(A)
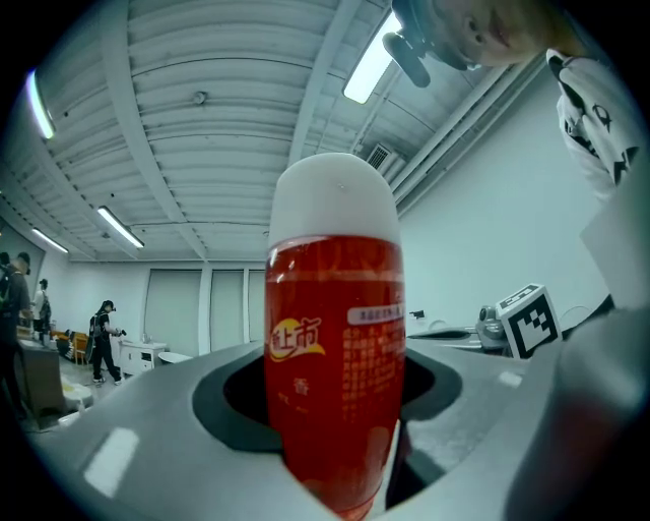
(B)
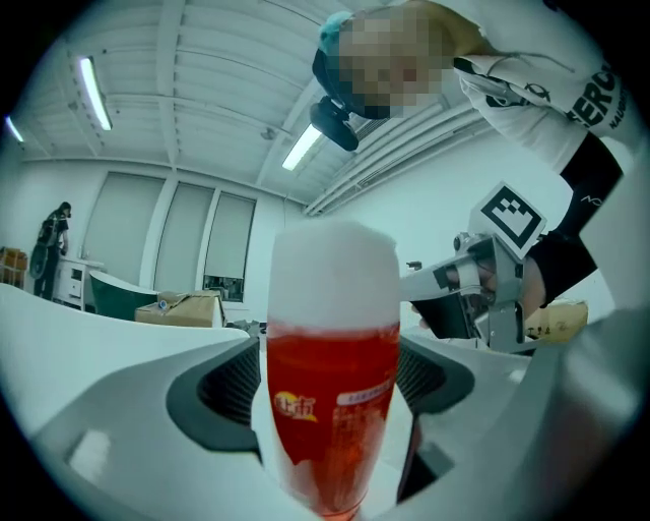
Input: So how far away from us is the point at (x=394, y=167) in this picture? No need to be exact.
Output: It's 2.0 m away.
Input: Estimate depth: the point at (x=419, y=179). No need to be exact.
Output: 1.7 m from the camera.
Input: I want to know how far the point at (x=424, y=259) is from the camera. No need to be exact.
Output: Roughly 1.6 m from the viewpoint.
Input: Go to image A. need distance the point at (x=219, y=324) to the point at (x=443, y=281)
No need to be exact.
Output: Close to 4.0 m.
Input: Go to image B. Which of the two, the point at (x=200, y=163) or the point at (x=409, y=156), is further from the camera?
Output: The point at (x=200, y=163) is further.
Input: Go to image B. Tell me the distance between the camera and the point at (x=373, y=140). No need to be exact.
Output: That's 1.6 m.
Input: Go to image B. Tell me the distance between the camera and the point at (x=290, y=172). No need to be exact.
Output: Around 2.6 m.
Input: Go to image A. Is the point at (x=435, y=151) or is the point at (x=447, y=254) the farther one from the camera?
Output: The point at (x=447, y=254) lies farther out.
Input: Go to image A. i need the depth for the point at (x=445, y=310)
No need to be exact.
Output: Looks like 1.4 m.
